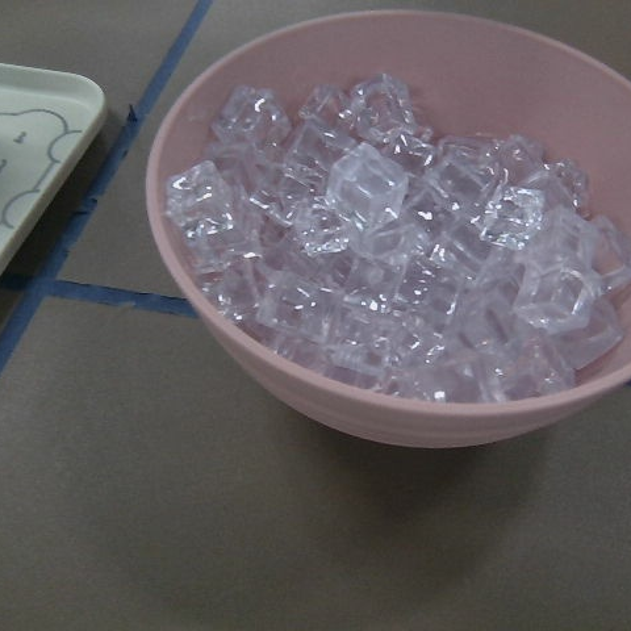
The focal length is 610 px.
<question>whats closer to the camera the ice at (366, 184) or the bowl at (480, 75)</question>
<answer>the ice</answer>
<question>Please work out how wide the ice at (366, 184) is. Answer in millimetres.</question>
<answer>32 mm</answer>
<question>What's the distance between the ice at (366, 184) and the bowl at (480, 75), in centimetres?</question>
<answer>9.5 cm</answer>
